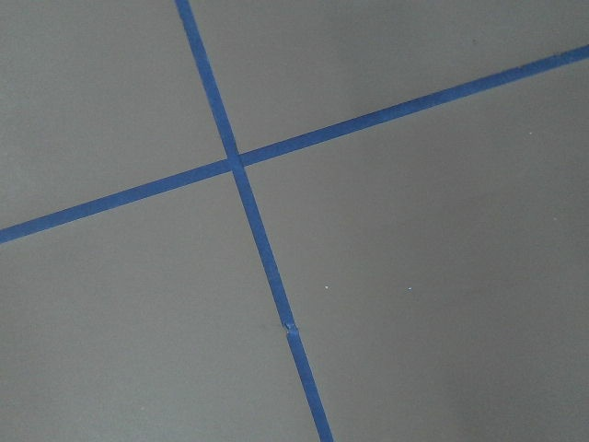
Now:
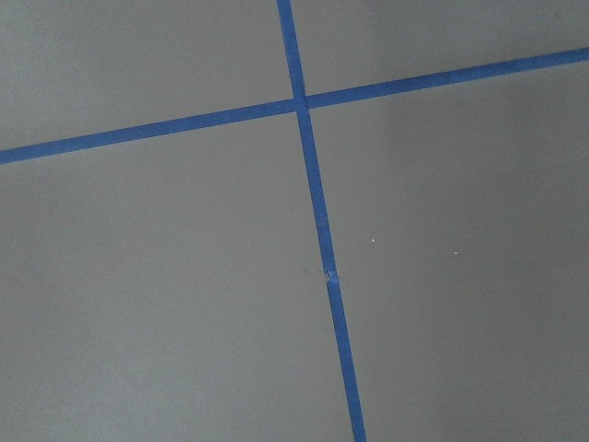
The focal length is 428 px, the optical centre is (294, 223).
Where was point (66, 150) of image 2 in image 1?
[6, 240]
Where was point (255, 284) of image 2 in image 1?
[215, 347]
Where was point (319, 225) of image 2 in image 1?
[271, 279]
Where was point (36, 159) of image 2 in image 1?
out of view
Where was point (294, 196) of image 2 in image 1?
[242, 254]
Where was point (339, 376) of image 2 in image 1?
[312, 426]
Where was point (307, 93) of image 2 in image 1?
[241, 151]
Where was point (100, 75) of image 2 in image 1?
[30, 161]
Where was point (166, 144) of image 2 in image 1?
[105, 220]
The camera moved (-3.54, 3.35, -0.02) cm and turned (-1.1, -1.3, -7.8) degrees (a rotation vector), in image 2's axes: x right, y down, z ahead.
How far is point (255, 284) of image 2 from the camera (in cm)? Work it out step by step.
In image 1: (215, 347)
Lens distortion: small
Without the rotation = (215, 347) rotated by (1.1, 1.3, 7.8) degrees = (210, 327)
Disparity in x = 210 - 255 = -45 px
Pixels from centre = 210 - 294 = -84 px
Depth = (focal length * move right - pixels from centre * move ahead) / disparity = (428 * (-3.54) - (-84) * (-0.02)) / (-45) = (-1515.12 - 1.68) / (-45) = -1516.8 / (-45) = 33.7 cm
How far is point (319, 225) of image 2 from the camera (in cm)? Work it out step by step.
In image 1: (271, 279)
Lens distortion: small
Without the rotation = (271, 279) rotated by (1.1, 1.3, 7.8) degrees = (274, 268)
Disparity in x = 274 - 319 = -45 px
Pixels from centre = 274 - 294 = -20 px
Depth = (focal length * move right - pixels from centre * move ahead) / disparity = (428 * (-3.54) - (-20) * (-0.02)) / (-45) = (-1515.12 - 0.4) / (-45) = -1515.52 / (-45) = 33.7 cm
